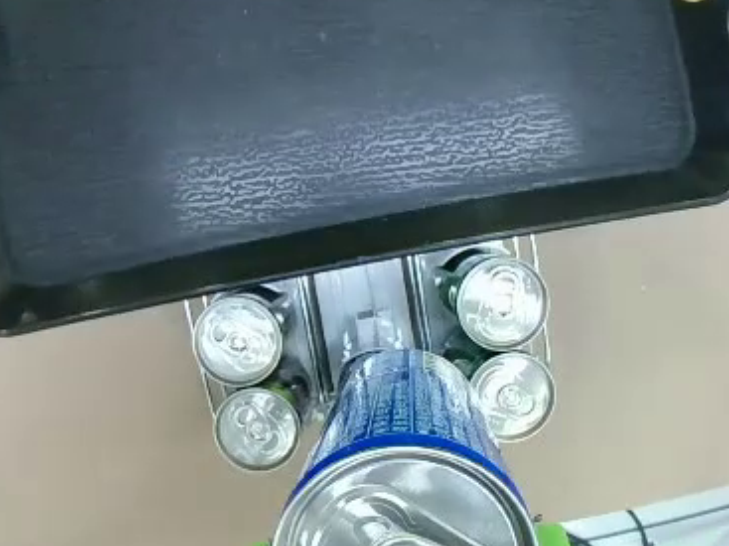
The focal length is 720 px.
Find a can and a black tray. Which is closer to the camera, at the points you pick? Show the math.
Can: pixel (495, 292), depth ≈ 38.4 cm
Black tray: pixel (233, 78), depth ≈ 31.9 cm
Depths: 31.9 < 38.4
Answer: black tray
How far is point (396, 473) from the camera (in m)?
0.120
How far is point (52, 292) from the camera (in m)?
0.340
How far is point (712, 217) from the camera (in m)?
0.516
